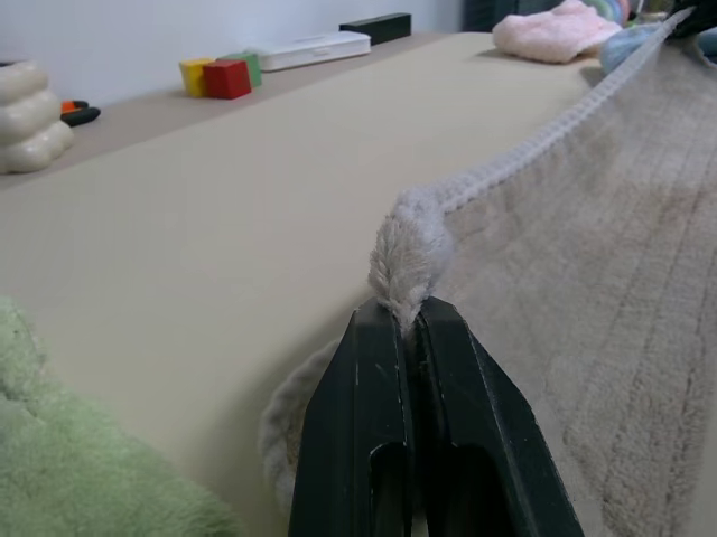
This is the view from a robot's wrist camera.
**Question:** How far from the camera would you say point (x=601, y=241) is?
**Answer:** 177 mm

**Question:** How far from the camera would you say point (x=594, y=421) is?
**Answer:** 113 mm

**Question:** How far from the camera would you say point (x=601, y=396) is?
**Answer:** 119 mm

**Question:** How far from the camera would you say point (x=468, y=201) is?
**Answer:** 131 mm

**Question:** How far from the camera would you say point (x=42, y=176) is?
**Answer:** 368 mm

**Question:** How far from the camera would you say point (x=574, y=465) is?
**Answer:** 103 mm

